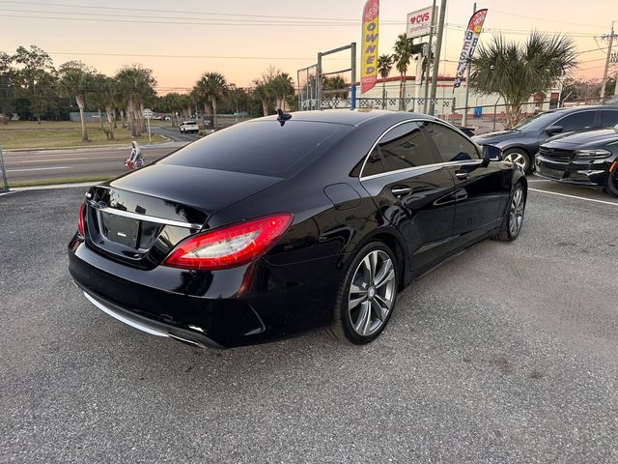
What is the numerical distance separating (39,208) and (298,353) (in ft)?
19.5

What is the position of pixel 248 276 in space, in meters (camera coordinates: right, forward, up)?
(-0.30, 2.13, -0.22)

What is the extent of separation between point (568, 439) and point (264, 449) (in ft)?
4.75

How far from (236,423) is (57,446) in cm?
82

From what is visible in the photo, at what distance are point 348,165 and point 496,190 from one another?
2291mm

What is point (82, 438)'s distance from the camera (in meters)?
2.08

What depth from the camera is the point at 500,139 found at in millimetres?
9492

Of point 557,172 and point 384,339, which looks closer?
point 384,339

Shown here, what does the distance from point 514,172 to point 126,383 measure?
4.31 m

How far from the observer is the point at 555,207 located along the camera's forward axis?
689 cm

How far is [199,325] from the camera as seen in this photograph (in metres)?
2.15

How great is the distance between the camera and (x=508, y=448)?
2.03m

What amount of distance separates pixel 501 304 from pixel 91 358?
3025 mm

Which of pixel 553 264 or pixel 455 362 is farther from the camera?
pixel 553 264

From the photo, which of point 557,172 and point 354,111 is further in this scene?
point 557,172

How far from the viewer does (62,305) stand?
349cm

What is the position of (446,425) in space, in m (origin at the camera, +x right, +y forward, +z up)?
(0.69, 2.16, -0.96)

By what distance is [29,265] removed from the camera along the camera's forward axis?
4359 mm

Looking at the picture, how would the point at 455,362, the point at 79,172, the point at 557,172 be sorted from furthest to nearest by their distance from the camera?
the point at 79,172, the point at 557,172, the point at 455,362

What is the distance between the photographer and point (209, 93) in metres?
65.8

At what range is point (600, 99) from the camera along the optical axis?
24094 millimetres

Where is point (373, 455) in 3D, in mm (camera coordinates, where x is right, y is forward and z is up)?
(293, 1979, -1019)

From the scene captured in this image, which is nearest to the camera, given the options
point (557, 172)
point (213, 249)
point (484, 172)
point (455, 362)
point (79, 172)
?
point (213, 249)
